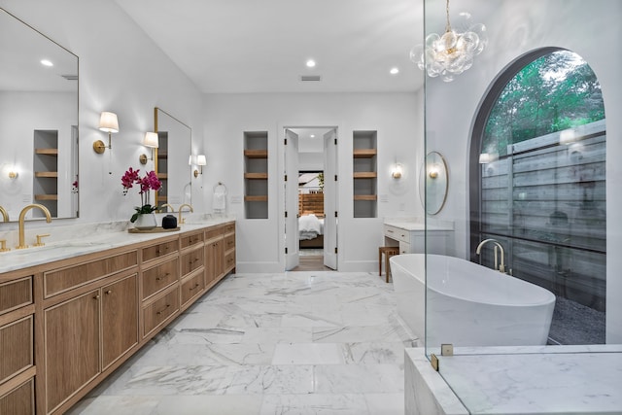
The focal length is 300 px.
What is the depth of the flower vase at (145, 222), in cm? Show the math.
Edges: (133, 223), (157, 223)
Actual size ~ 21.3 cm
Apparent size = 157 - 133 = 24 px
Distance = focal length * actual size / apparent size = 300 * 21.3 / 24 = 266.2 cm
